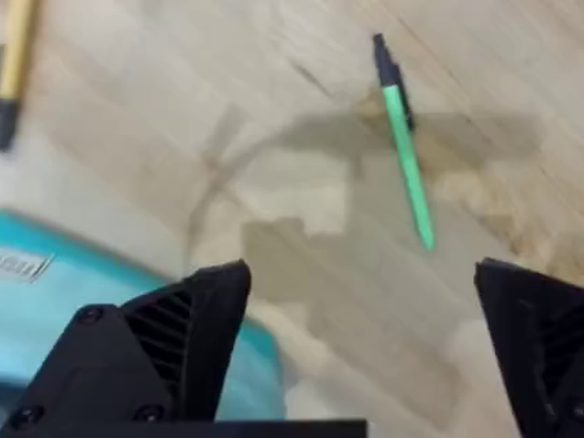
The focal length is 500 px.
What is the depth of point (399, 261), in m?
0.352
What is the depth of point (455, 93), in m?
0.334
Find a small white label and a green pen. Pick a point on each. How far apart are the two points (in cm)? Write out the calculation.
Small white label: at (18, 265), depth ≈ 28.4 cm
Green pen: at (388, 68), depth ≈ 32.1 cm
Difference in the image plane ≈ 24.7 cm
Depth difference = 32.1 - 28.4 = 3.7 cm
Total distance = √(difference in the image plane² + depth difference²) = √(24.7² + 3.7²) = 25.0 cm
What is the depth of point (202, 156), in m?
0.327
